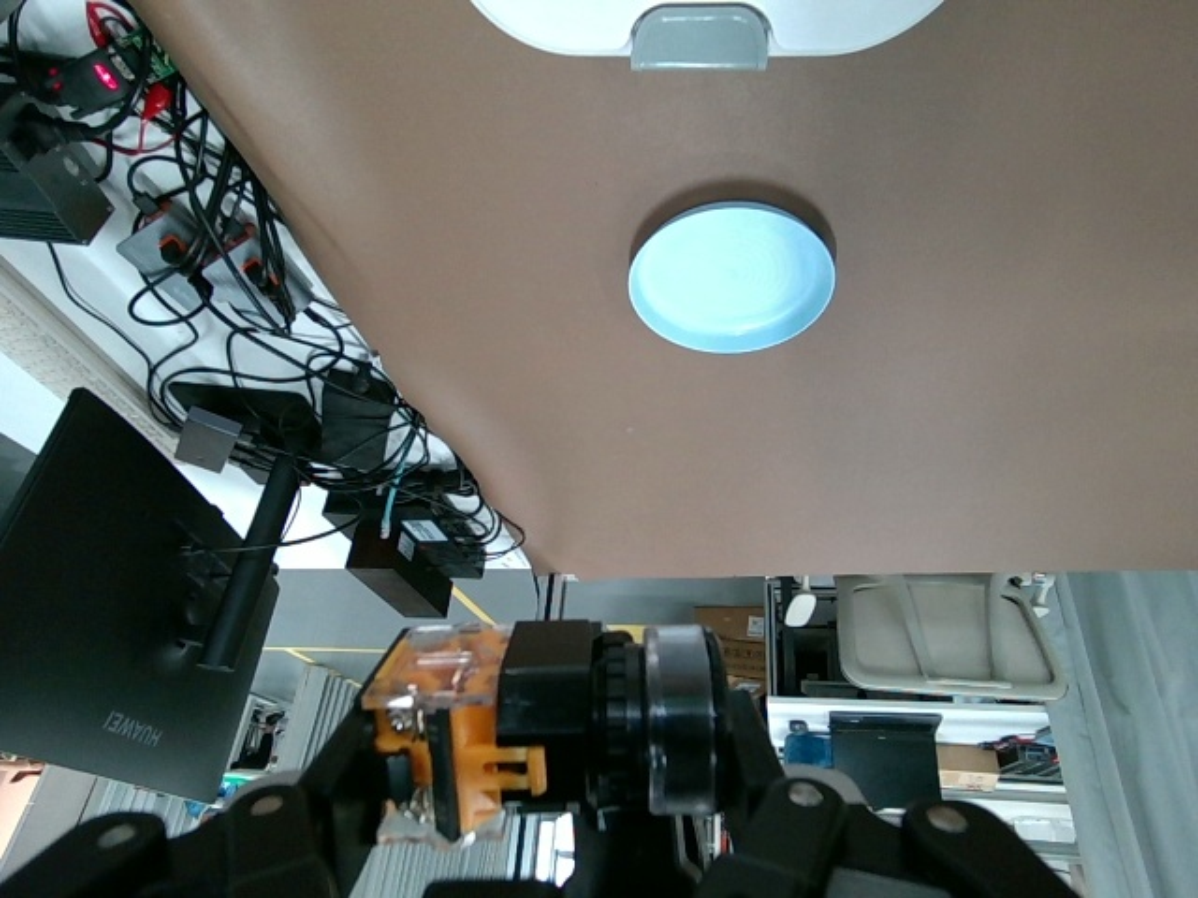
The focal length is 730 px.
Wider than 400 mm? I mean the blue plate. Return a boolean.
false
How far does the blue plate lie from the point of view of this shot? No need to be exact.
The blue plate appears at a camera distance of 678 mm.
